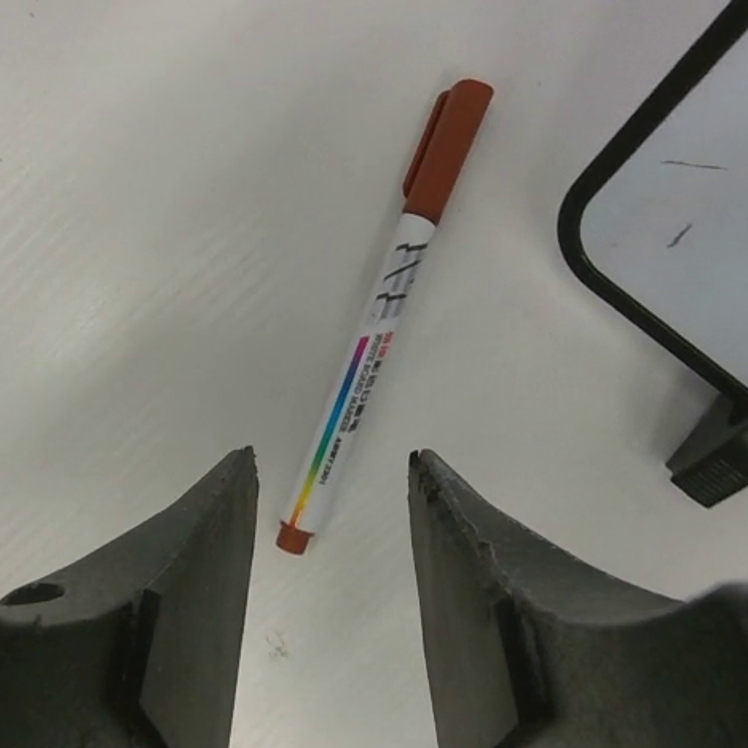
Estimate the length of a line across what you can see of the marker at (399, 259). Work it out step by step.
Actual size ~ 14.1 cm
Endpoints: (286, 551), (470, 80)
Size in pixels = sqrt((470 - 286)**2 + (551 - 80)**2) = 506 px
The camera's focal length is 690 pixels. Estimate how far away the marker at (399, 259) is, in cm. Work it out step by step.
Distance = focal length * actual size / size in pixels = 690 * 14.1 / 506 = 19.2 cm
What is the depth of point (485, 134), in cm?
19.8
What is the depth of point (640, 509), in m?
0.199
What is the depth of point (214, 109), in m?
0.198
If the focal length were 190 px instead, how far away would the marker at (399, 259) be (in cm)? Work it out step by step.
Distance = focal length * actual size / size in pixels = 190 * 14.1 / 506 = 5.3 cm
